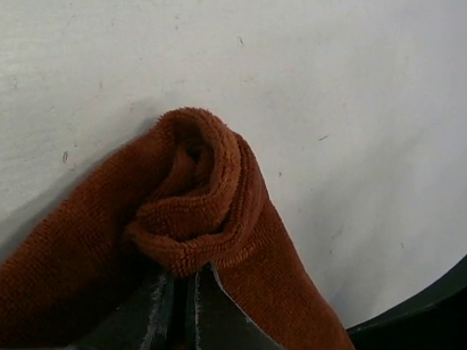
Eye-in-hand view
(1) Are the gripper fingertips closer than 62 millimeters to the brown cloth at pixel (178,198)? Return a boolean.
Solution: true
